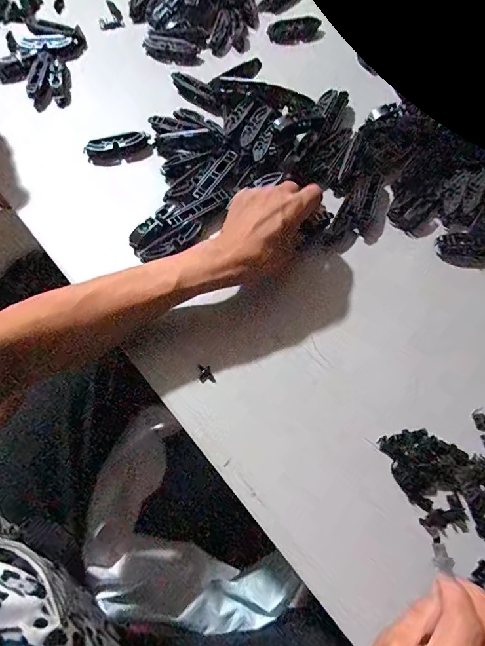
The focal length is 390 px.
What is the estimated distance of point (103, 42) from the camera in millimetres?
583

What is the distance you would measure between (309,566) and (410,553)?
0.271ft

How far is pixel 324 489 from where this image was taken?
0.350 m

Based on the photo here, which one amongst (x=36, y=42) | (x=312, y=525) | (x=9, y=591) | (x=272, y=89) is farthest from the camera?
(x=36, y=42)

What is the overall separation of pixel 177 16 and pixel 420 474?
68.4cm

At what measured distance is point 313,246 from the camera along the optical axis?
422 millimetres

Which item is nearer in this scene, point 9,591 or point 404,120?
point 9,591

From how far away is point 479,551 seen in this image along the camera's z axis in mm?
314

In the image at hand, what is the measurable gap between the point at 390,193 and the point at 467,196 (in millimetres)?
88

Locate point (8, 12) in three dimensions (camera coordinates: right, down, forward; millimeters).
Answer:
(-371, -493, 612)

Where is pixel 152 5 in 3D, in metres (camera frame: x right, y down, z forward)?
(-0.138, -0.486, 0.590)

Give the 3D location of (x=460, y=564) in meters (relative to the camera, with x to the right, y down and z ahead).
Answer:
(0.176, 0.195, 0.312)

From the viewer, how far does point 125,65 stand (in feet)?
1.855

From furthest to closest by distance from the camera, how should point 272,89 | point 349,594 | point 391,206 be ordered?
point 272,89 > point 391,206 > point 349,594

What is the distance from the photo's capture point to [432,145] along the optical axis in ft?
1.550

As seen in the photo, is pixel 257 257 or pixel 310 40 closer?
pixel 257 257

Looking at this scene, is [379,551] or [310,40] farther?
[310,40]

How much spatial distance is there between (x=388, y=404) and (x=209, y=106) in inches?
16.97

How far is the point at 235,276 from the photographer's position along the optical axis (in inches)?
13.84

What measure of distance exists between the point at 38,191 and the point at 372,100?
46.1 centimetres

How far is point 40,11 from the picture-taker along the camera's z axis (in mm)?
608

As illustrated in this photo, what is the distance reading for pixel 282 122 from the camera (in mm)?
449

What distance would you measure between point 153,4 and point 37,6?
0.192 meters
